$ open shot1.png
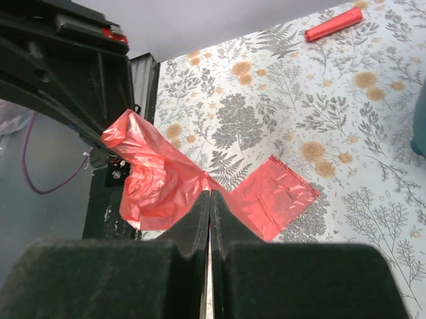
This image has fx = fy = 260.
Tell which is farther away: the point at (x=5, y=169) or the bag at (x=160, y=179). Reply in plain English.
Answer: The point at (x=5, y=169) sits farther back.
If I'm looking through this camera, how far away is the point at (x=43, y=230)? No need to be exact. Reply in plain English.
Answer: I'd estimate 59 cm.
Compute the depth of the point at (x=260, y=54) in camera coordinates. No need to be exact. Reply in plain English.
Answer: Approximately 62 cm.
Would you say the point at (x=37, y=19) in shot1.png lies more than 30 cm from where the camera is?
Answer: No
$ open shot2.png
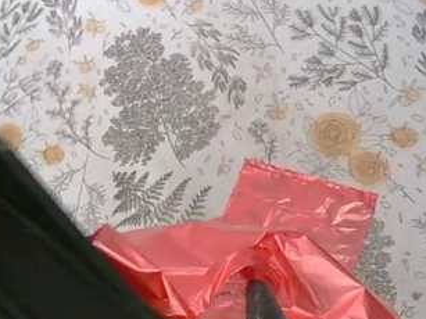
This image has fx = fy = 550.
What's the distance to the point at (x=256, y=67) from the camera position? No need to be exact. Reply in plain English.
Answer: 49 cm or so.
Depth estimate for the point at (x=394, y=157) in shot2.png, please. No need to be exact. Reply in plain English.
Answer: Maybe 42 cm.
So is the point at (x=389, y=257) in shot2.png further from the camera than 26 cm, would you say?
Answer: Yes
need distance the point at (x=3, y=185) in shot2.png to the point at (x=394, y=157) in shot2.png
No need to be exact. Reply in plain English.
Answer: approx 35 cm
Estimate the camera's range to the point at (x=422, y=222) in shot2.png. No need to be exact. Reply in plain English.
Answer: Around 40 cm.
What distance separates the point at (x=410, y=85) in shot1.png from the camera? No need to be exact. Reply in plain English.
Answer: Maybe 46 cm.
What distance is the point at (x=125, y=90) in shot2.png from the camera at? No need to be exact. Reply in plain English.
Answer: I'd estimate 52 cm.
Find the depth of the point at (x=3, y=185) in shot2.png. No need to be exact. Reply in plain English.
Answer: Roughly 13 cm from the viewpoint.
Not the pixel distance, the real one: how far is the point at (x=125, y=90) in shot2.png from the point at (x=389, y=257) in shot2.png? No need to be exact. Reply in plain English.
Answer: ~28 cm
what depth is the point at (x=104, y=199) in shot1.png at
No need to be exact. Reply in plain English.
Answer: It's 57 cm away.
